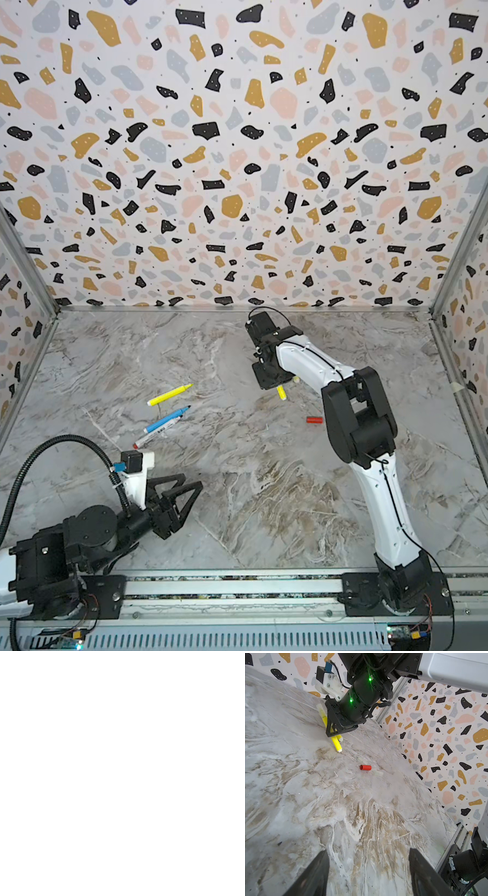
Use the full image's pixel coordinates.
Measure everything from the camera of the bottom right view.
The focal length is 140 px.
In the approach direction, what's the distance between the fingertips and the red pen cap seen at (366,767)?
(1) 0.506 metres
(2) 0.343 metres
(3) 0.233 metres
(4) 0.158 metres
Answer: 2
